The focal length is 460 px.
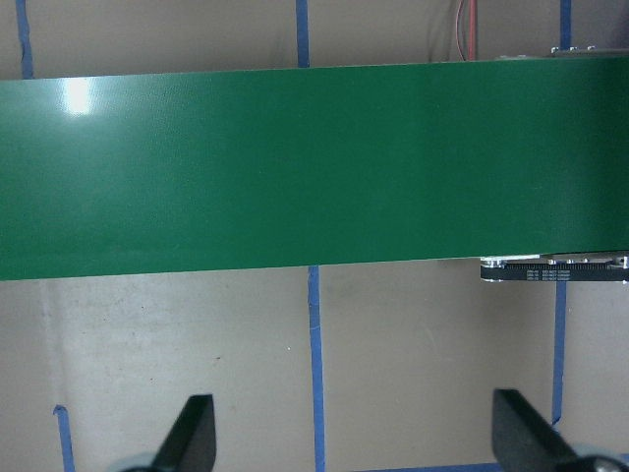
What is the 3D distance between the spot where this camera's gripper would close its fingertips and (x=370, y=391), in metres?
0.303

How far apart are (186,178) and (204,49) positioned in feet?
0.433

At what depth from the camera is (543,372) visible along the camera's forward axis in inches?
17.67

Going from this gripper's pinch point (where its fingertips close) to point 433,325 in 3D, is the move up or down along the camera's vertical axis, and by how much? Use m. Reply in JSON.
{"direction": "down", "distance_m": 0.029}

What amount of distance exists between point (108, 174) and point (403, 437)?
14.24 inches

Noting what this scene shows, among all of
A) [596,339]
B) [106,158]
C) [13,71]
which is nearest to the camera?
[106,158]

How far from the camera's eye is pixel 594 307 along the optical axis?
44.2 centimetres

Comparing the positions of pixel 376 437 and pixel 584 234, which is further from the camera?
pixel 376 437

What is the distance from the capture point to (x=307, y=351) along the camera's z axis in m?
0.438

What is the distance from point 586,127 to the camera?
34.7 cm

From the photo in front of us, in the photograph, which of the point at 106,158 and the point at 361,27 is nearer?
the point at 106,158

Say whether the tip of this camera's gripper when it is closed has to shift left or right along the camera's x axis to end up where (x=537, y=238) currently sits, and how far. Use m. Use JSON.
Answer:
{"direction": "right", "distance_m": 0.160}

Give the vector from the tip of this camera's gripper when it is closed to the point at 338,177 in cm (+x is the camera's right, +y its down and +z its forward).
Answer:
(0.5, -10.2, 18.7)

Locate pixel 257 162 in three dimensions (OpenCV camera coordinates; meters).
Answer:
(-0.044, -0.055, 0.344)

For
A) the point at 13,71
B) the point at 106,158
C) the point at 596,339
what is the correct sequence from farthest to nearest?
the point at 596,339 > the point at 13,71 > the point at 106,158

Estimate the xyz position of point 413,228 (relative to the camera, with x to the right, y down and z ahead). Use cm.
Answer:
(7.4, -0.6, 35.2)

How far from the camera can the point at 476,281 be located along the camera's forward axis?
43.4cm

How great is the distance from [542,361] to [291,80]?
0.355 m

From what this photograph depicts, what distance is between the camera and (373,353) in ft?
1.445

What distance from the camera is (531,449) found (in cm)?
11.8

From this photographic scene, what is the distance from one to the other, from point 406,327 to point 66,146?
0.328 metres

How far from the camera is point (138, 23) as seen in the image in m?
0.395

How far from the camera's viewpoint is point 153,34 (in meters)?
0.397

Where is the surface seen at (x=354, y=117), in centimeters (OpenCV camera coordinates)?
(2.8, -8.8, 34.1)

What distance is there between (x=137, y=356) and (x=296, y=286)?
0.542ft

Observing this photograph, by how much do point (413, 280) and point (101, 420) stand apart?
1.078 ft

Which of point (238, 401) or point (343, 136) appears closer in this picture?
point (343, 136)
